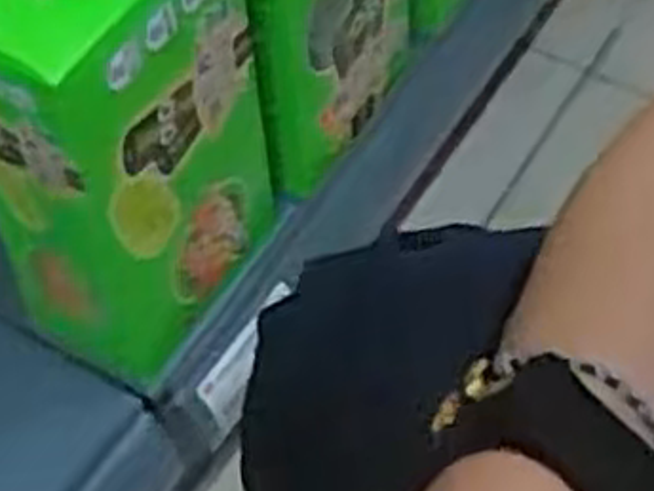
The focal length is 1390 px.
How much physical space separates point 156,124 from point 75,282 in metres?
0.099

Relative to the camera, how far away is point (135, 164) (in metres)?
0.607

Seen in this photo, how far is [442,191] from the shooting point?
1058mm

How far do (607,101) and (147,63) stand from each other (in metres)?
0.544

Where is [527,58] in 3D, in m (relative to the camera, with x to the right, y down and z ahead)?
(0.154, -0.143, 1.053)

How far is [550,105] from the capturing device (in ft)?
3.545

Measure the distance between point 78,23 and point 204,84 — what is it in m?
0.098

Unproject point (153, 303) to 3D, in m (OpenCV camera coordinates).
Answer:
(-0.084, 0.028, 0.676)

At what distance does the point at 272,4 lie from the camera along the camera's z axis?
0.656 meters

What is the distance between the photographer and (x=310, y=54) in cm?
70.6

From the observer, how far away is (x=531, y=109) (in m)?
1.076

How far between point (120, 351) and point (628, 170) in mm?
391

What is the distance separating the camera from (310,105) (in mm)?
729

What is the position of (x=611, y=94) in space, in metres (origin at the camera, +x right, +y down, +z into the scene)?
(0.215, -0.114, 1.041)

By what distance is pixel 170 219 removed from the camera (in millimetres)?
649

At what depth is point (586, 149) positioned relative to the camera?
1032mm
